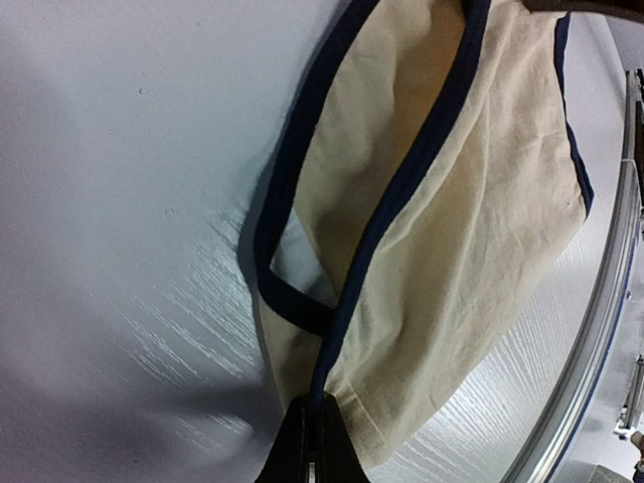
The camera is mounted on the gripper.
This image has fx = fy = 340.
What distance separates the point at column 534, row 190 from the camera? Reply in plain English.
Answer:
Roughly 15.8 centimeters from the viewpoint.
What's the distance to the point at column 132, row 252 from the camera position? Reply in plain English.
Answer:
I'd say 7.5 centimeters.
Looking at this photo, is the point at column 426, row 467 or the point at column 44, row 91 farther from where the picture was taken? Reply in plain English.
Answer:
The point at column 426, row 467 is the farther one.
